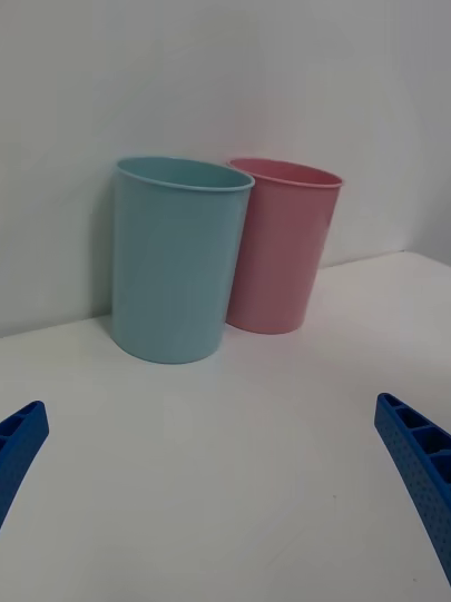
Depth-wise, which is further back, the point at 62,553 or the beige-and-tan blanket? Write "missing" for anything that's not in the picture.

missing

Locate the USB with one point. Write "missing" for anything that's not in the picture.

missing

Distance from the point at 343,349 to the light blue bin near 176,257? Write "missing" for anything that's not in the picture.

300 millimetres.

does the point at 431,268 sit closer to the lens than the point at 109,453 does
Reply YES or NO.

NO.

